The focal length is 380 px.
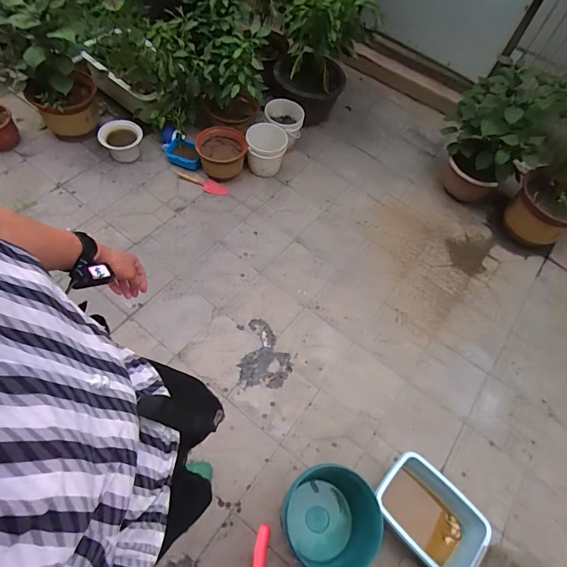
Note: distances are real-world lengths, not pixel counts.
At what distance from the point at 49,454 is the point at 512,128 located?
1.858 metres

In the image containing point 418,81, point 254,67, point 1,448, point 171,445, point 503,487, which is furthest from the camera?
point 418,81

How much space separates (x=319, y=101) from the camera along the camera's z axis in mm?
1816

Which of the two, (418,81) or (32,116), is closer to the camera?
(32,116)

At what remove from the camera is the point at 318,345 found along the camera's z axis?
1456 mm

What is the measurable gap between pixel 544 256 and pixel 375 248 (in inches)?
30.47

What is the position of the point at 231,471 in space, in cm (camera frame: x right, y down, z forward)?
(-16.7, 60.2, 120.4)

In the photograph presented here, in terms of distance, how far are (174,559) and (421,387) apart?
3.248 feet

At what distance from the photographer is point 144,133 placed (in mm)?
1734

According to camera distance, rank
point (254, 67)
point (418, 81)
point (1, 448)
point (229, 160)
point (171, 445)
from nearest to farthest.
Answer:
1. point (1, 448)
2. point (171, 445)
3. point (254, 67)
4. point (229, 160)
5. point (418, 81)

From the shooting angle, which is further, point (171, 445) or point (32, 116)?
point (32, 116)

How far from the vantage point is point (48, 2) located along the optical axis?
1296 mm

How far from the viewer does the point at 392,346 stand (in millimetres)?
1506

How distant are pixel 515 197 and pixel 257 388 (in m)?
1.432

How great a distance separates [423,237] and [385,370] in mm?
693

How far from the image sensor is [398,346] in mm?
1506

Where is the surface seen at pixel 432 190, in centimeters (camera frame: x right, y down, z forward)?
(74.2, -46.3, 186.8)

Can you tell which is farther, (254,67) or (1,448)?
(254,67)

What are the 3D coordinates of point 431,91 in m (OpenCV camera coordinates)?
(0.790, -1.028, 2.014)

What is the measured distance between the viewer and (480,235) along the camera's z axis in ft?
5.861

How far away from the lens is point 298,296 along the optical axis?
5.090ft

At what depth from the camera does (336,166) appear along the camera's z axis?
74.89 inches

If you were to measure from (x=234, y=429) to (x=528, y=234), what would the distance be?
1537 mm
